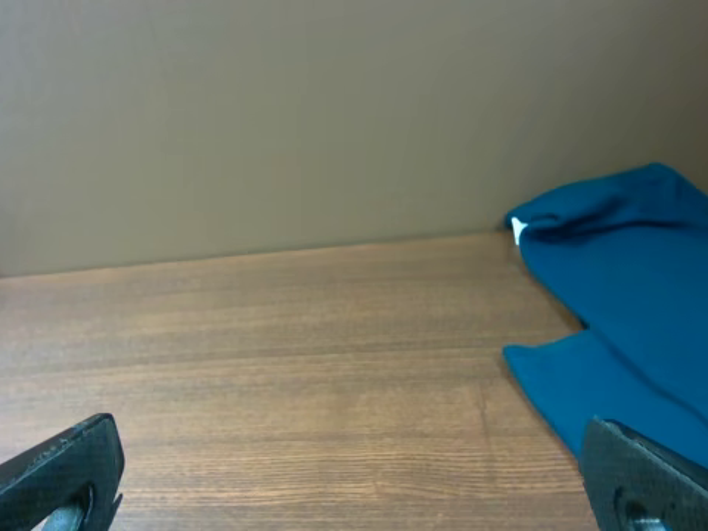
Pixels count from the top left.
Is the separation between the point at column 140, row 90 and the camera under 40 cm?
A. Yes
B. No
B
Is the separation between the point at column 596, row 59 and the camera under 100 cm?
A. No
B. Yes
B
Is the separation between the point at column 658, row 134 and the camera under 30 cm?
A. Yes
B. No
B
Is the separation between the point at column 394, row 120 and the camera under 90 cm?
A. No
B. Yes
B
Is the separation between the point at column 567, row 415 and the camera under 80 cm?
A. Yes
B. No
A
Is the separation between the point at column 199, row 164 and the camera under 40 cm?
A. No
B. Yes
A
